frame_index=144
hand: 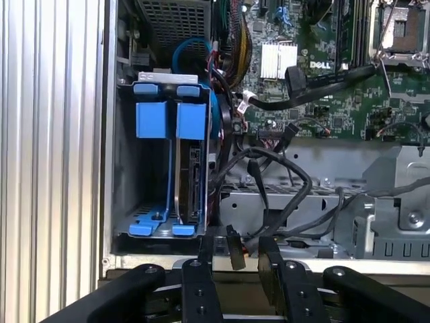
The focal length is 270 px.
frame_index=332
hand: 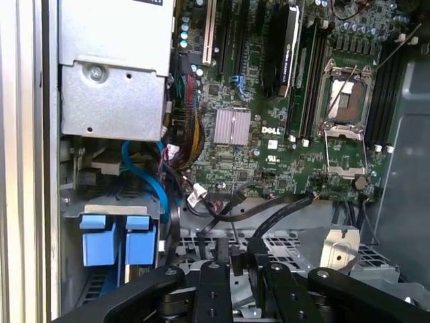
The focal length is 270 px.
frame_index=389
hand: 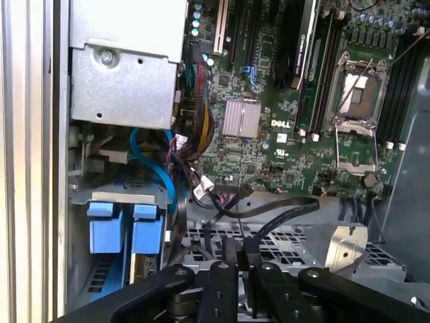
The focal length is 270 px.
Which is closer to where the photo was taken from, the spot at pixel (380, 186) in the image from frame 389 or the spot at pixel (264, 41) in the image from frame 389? spot at pixel (264, 41) in the image from frame 389
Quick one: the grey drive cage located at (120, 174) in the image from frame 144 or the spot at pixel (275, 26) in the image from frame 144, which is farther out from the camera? spot at pixel (275, 26) in the image from frame 144
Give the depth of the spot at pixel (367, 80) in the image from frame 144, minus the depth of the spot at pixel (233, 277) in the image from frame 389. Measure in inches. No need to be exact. 9
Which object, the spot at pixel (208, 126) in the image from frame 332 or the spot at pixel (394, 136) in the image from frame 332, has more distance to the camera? spot at pixel (394, 136) in the image from frame 332
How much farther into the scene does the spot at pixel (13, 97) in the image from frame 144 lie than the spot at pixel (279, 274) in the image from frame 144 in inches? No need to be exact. 9
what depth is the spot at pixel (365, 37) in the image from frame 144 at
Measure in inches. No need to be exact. 13
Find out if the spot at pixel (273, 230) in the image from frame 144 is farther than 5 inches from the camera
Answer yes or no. Yes
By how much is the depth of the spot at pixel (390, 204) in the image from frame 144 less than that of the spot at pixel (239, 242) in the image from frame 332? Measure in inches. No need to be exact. 4
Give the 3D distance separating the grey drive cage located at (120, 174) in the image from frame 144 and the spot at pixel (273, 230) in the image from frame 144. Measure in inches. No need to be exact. 6
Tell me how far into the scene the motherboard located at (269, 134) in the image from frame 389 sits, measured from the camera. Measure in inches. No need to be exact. 14
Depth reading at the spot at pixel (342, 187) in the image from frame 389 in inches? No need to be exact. 15
